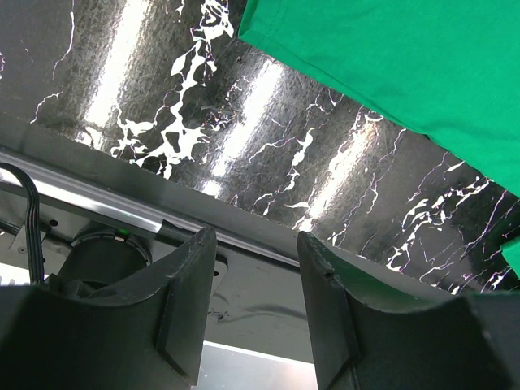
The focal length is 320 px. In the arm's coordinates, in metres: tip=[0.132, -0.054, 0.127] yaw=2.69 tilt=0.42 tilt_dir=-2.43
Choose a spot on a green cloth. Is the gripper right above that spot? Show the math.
Green cloth: at (434, 65)
Spot straight below the gripper: (233, 152)
Gap right in the picture ≈ 0.159 m
Gap up in the picture ≈ 0.067 m
Picture right, in the arm's axes = (cos(yaw), sin(yaw)) = (cos(2.69), sin(2.69)) = (-0.900, 0.436)
Picture up, in the arm's axes = (-sin(yaw), cos(yaw)) = (-0.436, -0.900)
Move = gap right × picture right + gap up × picture up = 0.159 × (-0.900, 0.436) + 0.067 × (-0.436, -0.900) = (-0.172, 0.009) m
New position = tip + move = (0.132, -0.054) + (-0.172, 0.009) = (-0.040, -0.045) m
Length of the move = √((-0.172)² + 0.009²) = 0.172 m
Lined up (within 0.02 m)? 0.172 ≥ 0.02, so no
